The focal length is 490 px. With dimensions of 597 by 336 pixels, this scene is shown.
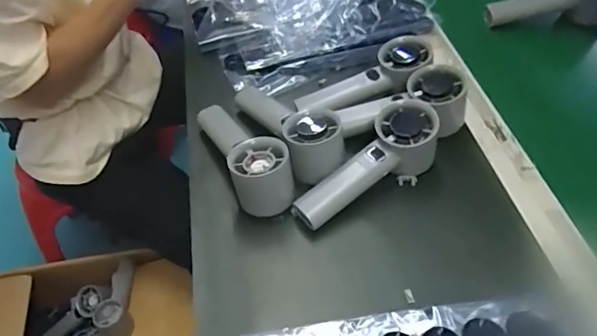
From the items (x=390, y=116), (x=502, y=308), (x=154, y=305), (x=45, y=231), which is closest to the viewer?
(x=502, y=308)

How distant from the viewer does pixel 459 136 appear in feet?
1.740

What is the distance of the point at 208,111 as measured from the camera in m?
0.544

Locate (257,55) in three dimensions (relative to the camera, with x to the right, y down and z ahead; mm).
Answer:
(-54, -144, 617)

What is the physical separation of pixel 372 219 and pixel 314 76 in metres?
0.206

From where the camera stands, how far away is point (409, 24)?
2.123ft

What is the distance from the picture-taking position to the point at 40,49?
605mm

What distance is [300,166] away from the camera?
18.81 inches

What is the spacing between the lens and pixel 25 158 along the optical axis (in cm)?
77.7

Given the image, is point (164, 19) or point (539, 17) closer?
point (539, 17)

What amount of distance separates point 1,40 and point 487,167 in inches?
22.77

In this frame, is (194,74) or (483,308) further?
(194,74)

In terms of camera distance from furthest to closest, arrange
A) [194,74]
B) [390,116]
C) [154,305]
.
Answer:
1. [154,305]
2. [194,74]
3. [390,116]

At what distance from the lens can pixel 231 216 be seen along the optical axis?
47.8cm

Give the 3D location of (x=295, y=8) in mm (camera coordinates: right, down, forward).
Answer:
(-5, -216, 660)

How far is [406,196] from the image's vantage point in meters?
0.508

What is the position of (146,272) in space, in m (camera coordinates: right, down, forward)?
(-0.294, 0.202, 0.925)

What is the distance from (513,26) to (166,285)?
28.27 inches

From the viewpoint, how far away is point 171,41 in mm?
1120

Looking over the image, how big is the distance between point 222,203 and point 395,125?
186 millimetres

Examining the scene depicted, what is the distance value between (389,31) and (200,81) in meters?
0.253
